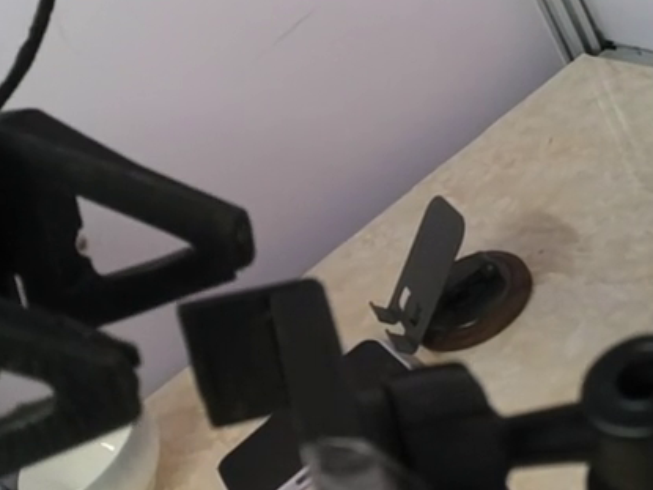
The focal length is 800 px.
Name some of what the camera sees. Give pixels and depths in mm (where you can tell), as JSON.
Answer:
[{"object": "small folding stand", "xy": [424, 267], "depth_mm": 552}, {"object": "clamp", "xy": [274, 352]}]

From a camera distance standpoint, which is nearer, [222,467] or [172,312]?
[222,467]

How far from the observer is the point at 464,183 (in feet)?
2.292

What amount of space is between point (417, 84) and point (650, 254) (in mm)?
332

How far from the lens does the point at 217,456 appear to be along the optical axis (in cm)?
58.7

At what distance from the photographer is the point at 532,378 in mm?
477

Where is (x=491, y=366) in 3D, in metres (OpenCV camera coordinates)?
(0.106, 0.077, 0.505)

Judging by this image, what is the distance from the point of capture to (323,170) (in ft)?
2.482

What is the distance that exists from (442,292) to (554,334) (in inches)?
3.88

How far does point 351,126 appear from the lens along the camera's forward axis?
2.471 ft

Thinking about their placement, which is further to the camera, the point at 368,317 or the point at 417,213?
the point at 417,213

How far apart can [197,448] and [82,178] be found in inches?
17.68

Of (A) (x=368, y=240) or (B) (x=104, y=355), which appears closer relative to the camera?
(B) (x=104, y=355)

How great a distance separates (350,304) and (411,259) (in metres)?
0.092

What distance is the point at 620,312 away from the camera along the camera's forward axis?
0.478 meters

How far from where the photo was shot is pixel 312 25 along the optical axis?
70.7 cm

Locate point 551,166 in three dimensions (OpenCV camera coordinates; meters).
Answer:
(0.184, -0.064, 0.644)

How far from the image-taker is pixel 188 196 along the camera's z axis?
0.633ft
